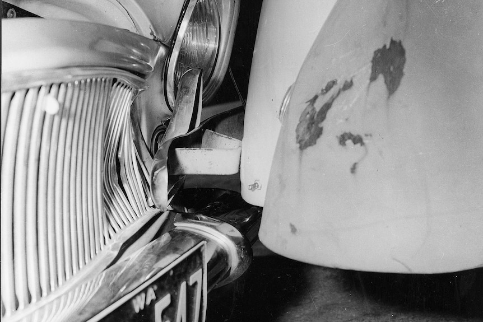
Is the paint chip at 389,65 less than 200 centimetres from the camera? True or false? True
